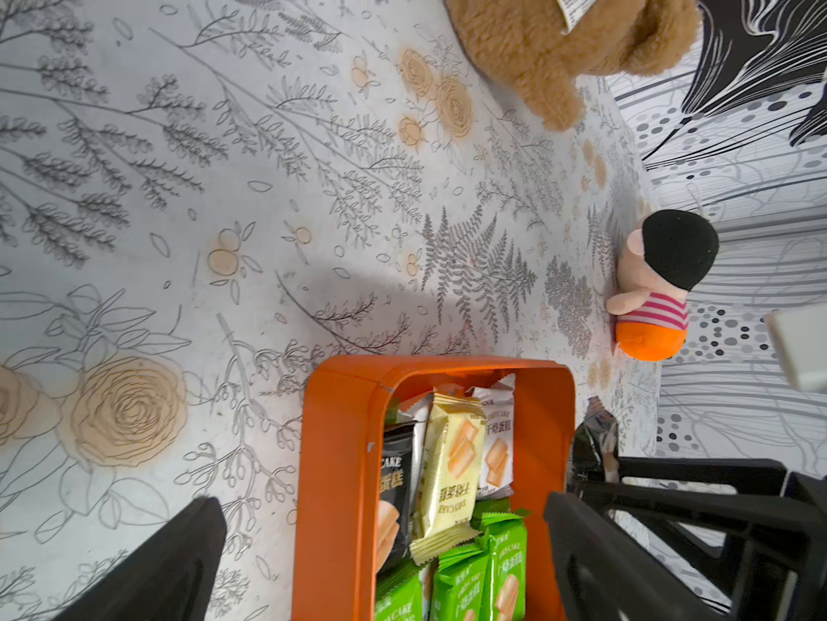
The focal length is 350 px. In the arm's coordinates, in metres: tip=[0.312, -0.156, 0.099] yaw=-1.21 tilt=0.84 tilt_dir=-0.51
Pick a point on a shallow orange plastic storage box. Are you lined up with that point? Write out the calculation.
Shallow orange plastic storage box: at (352, 389)
Where the gripper would land if lowered vertically: (251, 432)
Error right in the image ≈ 0.029 m
Error up in the image ≈ 0.021 m
Image right, in the arm's axes = (cos(yaw), sin(yaw)) = (cos(-1.21), sin(-1.21)) = (0.353, -0.936)
Image up, in the arm's axes = (-sin(yaw), cos(yaw)) = (0.936, 0.353)
Move = error right × image right + error up × image up = 0.029 × (0.353, -0.936) + 0.021 × (0.936, 0.353) = (0.030, -0.020) m
New position = tip + move = (0.312, -0.156) + (0.030, -0.020) = (0.342, -0.176) m
Distance to move = √(0.030² + (-0.020)²) = 0.036 m
Lined up (within 0.02 m)? 0.036 ≥ 0.02, so no
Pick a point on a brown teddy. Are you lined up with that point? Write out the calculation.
Brown teddy: at (527, 22)
Where the gripper would land if lowered vertically: (251, 432)
Error right in the image ≈ 0.149 m
Error up in the image ≈ 0.225 m
Image right, in the arm's axes = (cos(yaw), sin(yaw)) = (cos(-1.21), sin(-1.21)) = (0.353, -0.936)
Image up, in the arm's axes = (-sin(yaw), cos(yaw)) = (0.936, 0.353)
Move = error right × image right + error up × image up = 0.149 × (0.353, -0.936) + 0.225 × (0.936, 0.353) = (0.263, -0.060) m
New position = tip + move = (0.312, -0.156) + (0.263, -0.060) = (0.575, -0.216) m
Distance to move = √(0.263² + (-0.060)²) = 0.270 m
Lined up (within 0.02 m)? 0.270 ≥ 0.02, so no
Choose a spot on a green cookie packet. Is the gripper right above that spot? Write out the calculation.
Green cookie packet: at (400, 587)
Where the gripper would land if lowered vertically: (251, 432)
Error right in the image ≈ 0.066 m
Error up in the image ≈ -0.079 m
Image right, in the arm's axes = (cos(yaw), sin(yaw)) = (cos(-1.21), sin(-1.21)) = (0.353, -0.936)
Image up, in the arm's axes = (-sin(yaw), cos(yaw)) = (0.936, 0.353)
Move = error right × image right + error up × image up = 0.066 × (0.353, -0.936) + (-0.079) × (0.936, 0.353) = (-0.051, -0.090) m
New position = tip + move = (0.312, -0.156) + (-0.051, -0.090) = (0.261, -0.246) m
Distance to move = √((-0.051)² + (-0.090)²) = 0.103 m
Lined up (within 0.02 m)? 0.103 ≥ 0.02, so no
